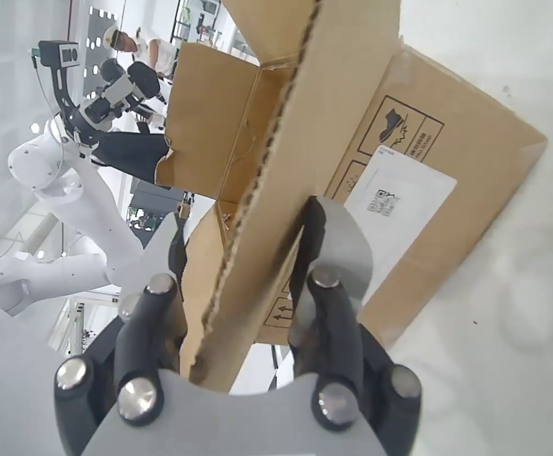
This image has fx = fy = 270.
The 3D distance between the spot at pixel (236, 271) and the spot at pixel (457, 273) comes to 22.1 centimeters.
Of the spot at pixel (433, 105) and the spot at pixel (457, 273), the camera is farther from the spot at pixel (457, 273).
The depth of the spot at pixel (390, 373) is 7.1 centimeters.
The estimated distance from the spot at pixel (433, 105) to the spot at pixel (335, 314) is 14.9 centimeters.
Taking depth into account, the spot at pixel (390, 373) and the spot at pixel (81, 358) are 8.1 centimeters apart.
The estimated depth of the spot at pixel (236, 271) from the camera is 9.8 centimeters.
